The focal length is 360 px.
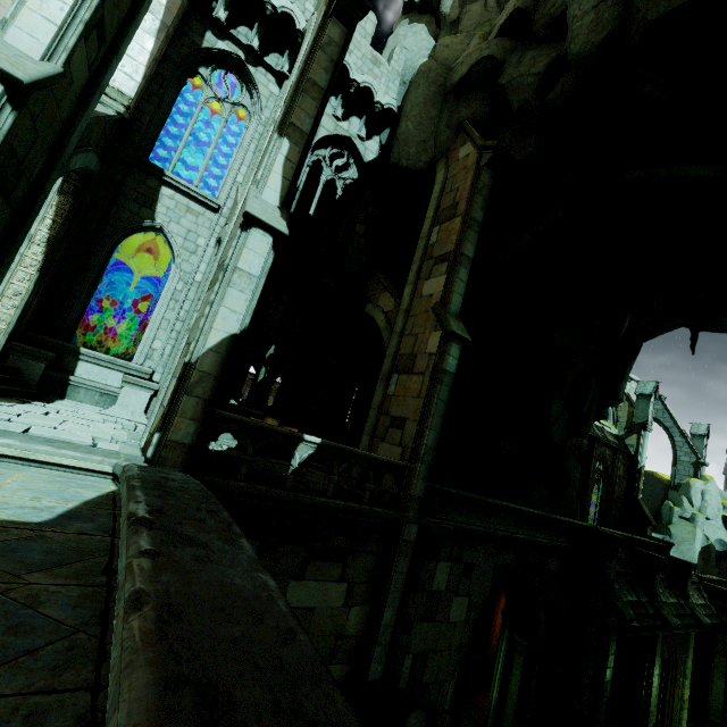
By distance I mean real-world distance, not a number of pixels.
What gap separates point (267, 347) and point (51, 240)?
22.7 metres

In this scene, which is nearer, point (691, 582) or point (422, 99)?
point (422, 99)

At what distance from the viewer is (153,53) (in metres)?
11.2

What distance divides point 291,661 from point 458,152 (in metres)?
14.9

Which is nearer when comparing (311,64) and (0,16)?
(311,64)

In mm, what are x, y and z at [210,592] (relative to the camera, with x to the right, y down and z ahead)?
(-765, 1146, 1819)

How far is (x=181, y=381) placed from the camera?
659cm

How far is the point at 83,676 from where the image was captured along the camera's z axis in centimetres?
152

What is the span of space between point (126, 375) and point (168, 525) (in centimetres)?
984

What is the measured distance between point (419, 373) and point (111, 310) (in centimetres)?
1593

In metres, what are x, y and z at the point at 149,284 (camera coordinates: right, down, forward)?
(-10.95, -4.04, 18.59)

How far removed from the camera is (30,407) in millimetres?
7984

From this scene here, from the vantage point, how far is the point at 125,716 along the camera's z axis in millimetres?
1094

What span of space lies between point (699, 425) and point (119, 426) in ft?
146

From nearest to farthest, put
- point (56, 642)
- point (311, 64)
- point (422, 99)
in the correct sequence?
point (56, 642), point (311, 64), point (422, 99)

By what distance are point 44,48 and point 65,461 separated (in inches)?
259

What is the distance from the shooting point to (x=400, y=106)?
49.9 ft

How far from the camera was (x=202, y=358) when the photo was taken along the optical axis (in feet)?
21.7

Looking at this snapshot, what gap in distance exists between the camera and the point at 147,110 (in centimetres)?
1143

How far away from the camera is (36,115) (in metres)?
6.11

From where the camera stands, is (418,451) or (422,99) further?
(422,99)

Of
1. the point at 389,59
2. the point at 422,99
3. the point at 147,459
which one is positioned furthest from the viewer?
the point at 389,59

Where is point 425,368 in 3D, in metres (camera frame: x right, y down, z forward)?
(1.76, 0.15, 10.32)
